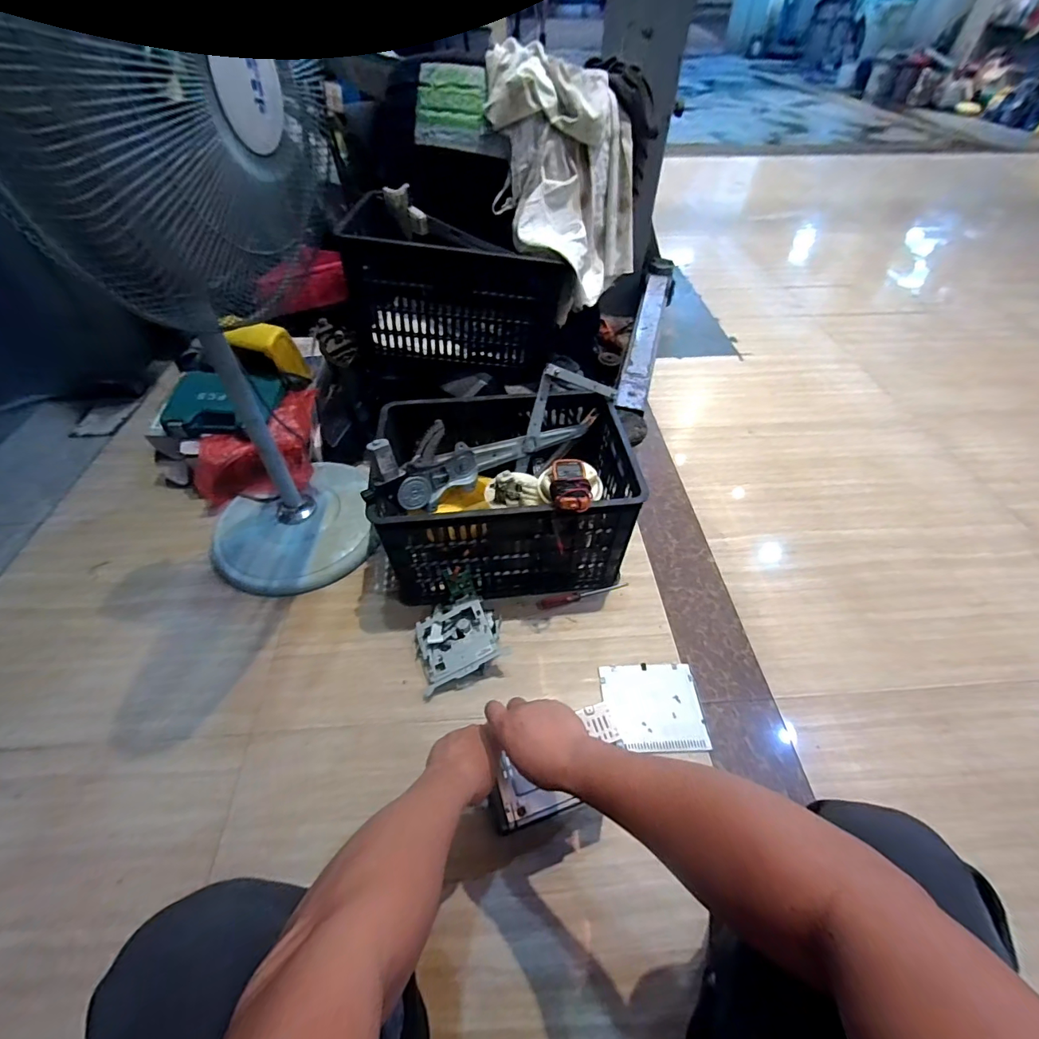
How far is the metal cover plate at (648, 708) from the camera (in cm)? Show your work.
Opposite edges: (602, 701), (699, 701)
Physical size ≈ 17.9 cm
Size in pixels = 699 - 602 = 97 px
Focal length ≈ 460 px
Depth = focal length * physical size / size in pixels = 460 * 17.9 / 97 = 84.9 cm
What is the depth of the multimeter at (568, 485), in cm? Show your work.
Opposite edges: (570, 459), (570, 511)
Physical size ≈ 9.3 cm
Size in pixels = 511 - 459 = 52 px
Depth = focal length * physical size / size in pixels = 460 * 9.3 / 52 = 82.3 cm
